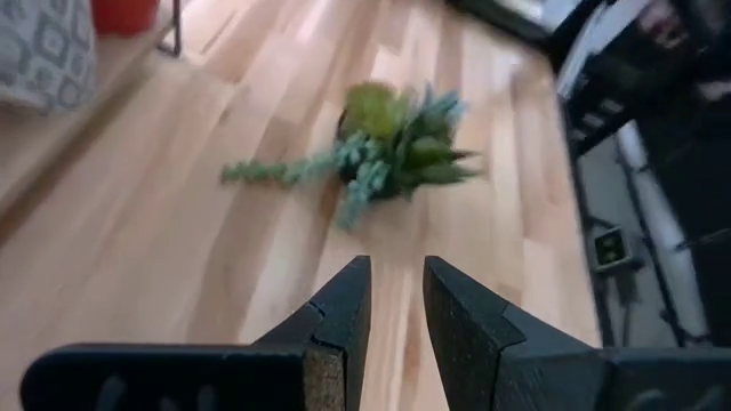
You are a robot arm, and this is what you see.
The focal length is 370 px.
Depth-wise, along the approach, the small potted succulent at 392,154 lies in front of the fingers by 0.202 m.
